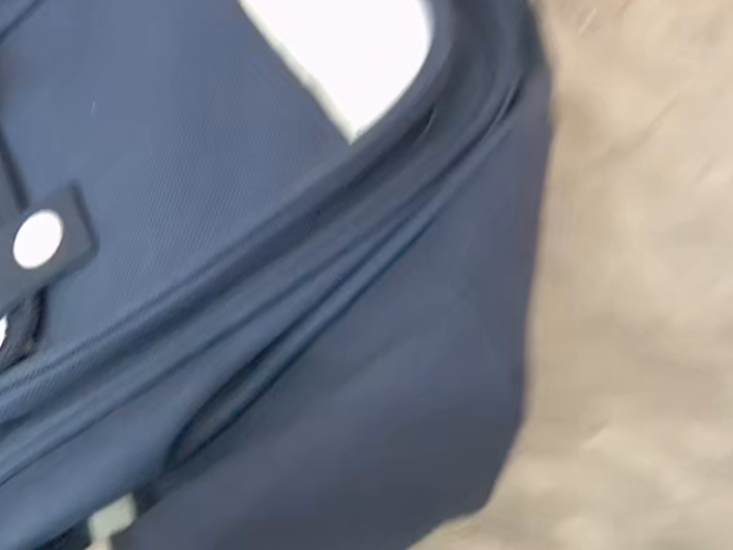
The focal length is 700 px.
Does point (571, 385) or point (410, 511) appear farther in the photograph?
point (571, 385)

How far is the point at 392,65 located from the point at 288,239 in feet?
0.148

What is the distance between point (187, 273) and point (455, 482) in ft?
0.228

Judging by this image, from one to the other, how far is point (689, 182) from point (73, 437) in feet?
0.599

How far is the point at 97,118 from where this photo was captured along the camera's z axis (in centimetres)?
18.2

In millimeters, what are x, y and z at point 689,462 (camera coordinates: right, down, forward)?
(73, 44, 201)

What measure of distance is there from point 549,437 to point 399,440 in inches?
2.73

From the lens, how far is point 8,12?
0.662ft

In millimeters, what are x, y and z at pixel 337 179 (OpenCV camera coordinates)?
(-8, -19, 159)

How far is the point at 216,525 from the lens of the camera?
135 mm

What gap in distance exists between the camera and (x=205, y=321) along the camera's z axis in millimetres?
156

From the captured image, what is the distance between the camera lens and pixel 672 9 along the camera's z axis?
0.262 m

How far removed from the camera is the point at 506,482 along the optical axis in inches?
7.79

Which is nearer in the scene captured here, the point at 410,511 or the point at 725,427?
the point at 410,511

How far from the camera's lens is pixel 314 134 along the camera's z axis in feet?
0.553

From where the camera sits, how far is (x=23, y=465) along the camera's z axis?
14.6 cm

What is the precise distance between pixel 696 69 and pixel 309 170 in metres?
0.141

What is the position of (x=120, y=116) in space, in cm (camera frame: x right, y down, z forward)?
(-6.6, -4.1, 18.0)

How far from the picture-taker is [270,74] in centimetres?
17.8

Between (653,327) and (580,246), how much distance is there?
27 mm
